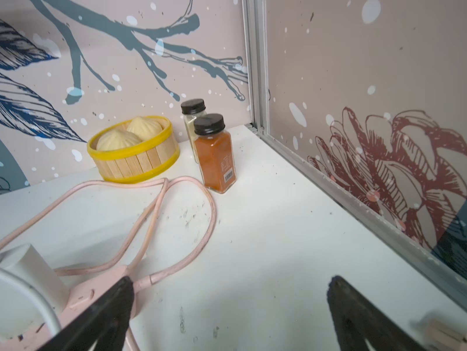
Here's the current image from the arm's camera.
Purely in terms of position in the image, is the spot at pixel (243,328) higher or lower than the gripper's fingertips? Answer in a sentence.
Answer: The spot at pixel (243,328) is lower in the image.
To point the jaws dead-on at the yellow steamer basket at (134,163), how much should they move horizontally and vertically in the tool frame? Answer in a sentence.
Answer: It's 171 millimetres to the left and 52 millimetres down in the gripper's frame.
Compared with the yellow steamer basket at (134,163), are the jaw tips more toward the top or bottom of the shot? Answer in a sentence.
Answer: The jaw tips are nearer the bottom of the shot than the yellow steamer basket at (134,163).
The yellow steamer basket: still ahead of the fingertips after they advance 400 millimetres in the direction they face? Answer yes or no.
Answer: no
